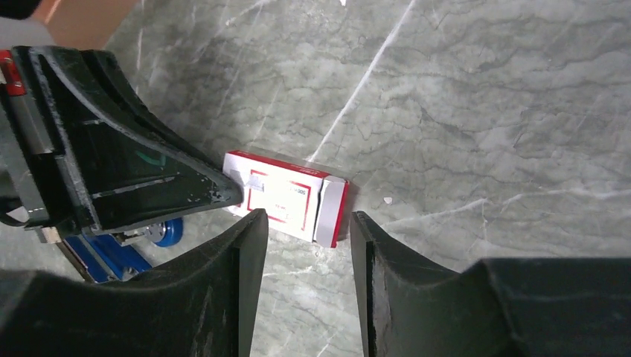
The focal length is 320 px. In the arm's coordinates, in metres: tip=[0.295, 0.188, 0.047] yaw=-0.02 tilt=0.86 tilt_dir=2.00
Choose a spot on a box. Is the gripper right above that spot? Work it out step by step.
Box: at (298, 193)
Going straight down, the gripper lands at: (336, 205)
Error right in the picture ≈ -0.022 m
Error up in the picture ≈ 0.007 m
Picture right, in the arm's axes = (cos(yaw), sin(yaw)) = (cos(-0.02), sin(-0.02)) = (1.000, -0.020)
Picture up, in the arm's axes = (-sin(yaw), cos(yaw)) = (0.020, 1.000)
Move = error right * picture right + error up * picture up = -0.022 * (1.000, -0.020) + 0.007 * (0.020, 1.000) = (-0.022, 0.007) m
New position = tip + move = (0.295, 0.188) + (-0.022, 0.007) = (0.273, 0.195) m
Length of the move = sqrt((-0.022)^2 + 0.007^2) = 0.023 m
Lined up (within 0.02 m)? 0.023 >= 0.02, so no
